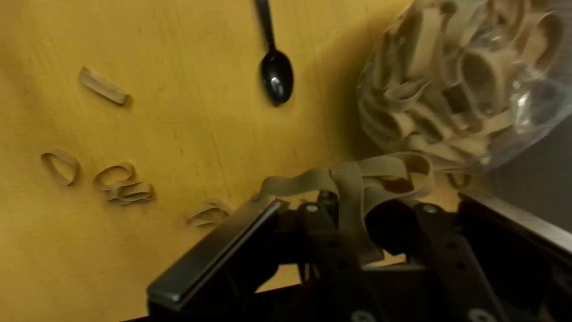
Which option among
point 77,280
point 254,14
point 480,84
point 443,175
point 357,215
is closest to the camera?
point 357,215

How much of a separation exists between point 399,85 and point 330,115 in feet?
0.437

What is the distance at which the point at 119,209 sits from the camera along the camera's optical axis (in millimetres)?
441

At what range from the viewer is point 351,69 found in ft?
1.254

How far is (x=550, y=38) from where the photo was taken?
0.237 metres

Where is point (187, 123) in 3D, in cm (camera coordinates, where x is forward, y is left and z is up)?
(40.1, 12.1, 4.8)

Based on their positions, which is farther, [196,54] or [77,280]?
[77,280]

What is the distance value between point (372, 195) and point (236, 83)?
281 millimetres

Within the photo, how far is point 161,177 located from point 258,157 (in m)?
0.129

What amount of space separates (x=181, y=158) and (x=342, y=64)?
0.229 metres

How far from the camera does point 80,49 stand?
1.218 ft

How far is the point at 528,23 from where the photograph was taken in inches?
9.39

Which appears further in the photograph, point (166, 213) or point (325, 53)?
point (166, 213)

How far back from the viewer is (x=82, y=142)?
16.04 inches

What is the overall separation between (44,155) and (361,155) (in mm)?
400

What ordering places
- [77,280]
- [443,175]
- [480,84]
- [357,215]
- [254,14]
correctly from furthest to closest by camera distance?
[77,280]
[443,175]
[254,14]
[480,84]
[357,215]

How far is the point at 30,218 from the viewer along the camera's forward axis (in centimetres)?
44.4

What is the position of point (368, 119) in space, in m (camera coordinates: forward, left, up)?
(0.304, -0.075, 0.040)

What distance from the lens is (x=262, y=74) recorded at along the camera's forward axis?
14.75 inches

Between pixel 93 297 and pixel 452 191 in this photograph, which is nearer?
pixel 452 191

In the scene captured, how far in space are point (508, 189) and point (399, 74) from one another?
273mm

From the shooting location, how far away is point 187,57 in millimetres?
376

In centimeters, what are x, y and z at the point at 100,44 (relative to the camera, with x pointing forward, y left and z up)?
(36.9, 20.9, 13.3)
